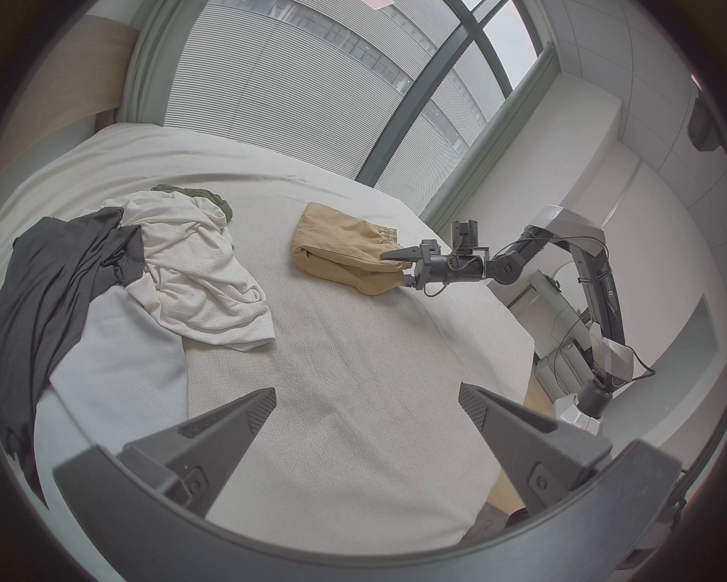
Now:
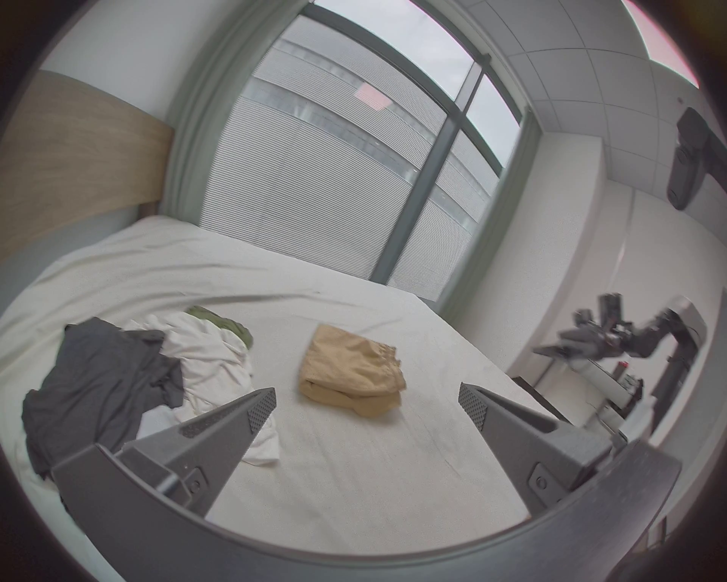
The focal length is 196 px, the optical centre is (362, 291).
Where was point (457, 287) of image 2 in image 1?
[445, 202]
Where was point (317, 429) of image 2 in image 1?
[317, 305]
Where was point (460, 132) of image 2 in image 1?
[472, 43]
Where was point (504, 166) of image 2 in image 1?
[513, 91]
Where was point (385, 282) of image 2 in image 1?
[371, 186]
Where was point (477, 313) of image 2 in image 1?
hidden
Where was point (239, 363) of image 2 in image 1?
[216, 229]
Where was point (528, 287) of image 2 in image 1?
[515, 214]
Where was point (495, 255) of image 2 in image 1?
[487, 177]
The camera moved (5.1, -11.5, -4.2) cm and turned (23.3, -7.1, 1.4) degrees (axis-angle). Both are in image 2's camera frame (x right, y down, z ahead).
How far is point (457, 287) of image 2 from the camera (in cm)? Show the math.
Match in image 1: (445, 202)
Lens distortion: too large to triangulate
Estimated depth ≈ 177.8 cm
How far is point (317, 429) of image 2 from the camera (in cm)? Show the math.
Match in image 1: (317, 305)
Lens distortion: too large to triangulate
Estimated depth ≈ 30.6 cm
